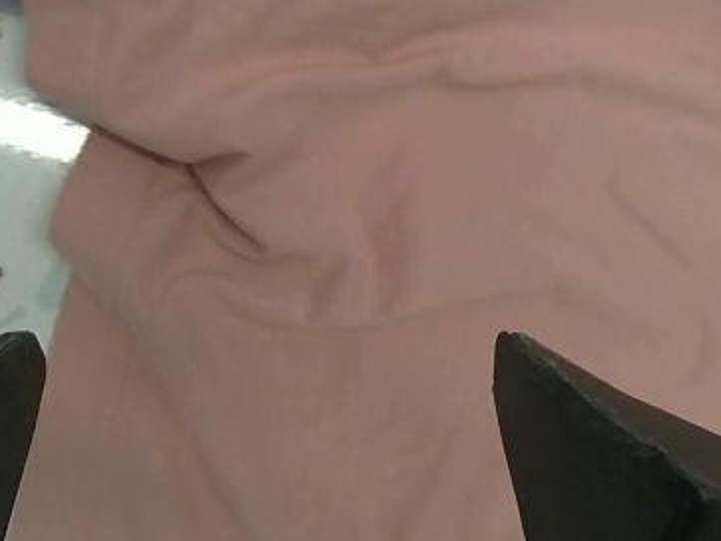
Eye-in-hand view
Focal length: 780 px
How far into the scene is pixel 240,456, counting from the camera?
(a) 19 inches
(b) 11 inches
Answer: (b)
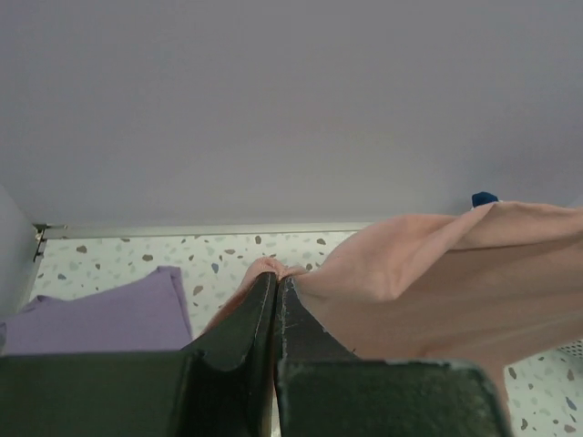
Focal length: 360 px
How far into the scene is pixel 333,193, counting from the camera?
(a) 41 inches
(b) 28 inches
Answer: (b)
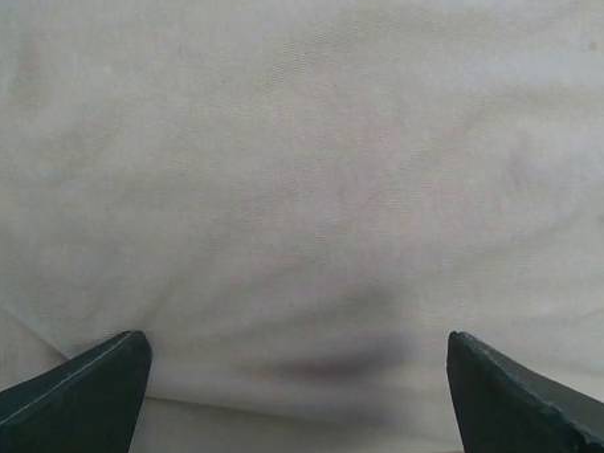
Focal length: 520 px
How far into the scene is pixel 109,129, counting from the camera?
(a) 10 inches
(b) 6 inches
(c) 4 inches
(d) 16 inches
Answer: (b)
